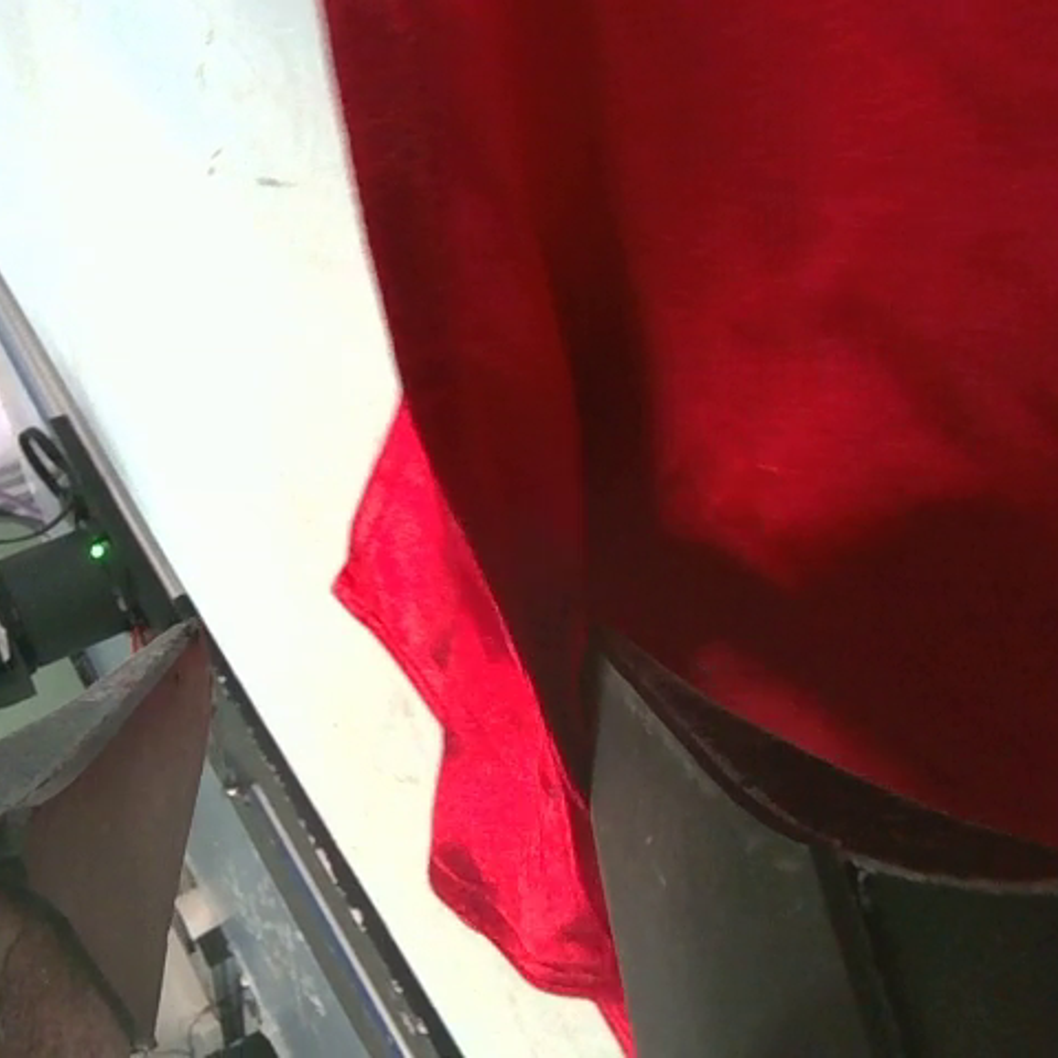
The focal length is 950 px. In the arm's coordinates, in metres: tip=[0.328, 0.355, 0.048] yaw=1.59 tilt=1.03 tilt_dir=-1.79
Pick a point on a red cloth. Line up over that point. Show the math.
Red cloth: pixel (851, 265)
Spot straight below the gripper: (574, 556)
Error right in the picture: about 0.033 m
Error up in the picture: about 0.065 m
Picture right, in the arm's axes = (cos(yaw), sin(yaw)) = (cos(1.59), sin(1.59)) = (-0.019, 1.000)
Picture up, in the arm's axes = (-sin(yaw), cos(yaw)) = (-1.000, -0.019)
Move = error right * picture right + error up * picture up = 0.033 * (-0.019, 1.000) + 0.065 * (-1.000, -0.019) = (-0.066, 0.032) m
Goal = tip + move = (0.328, 0.355) + (-0.066, 0.032) = (0.262, 0.387) m
Length of the move = sqrt((-0.066)^2 + 0.032^2) = 0.073 m
Lined up before moving (within 0.02 m)? 0.073 >= 0.02, so no
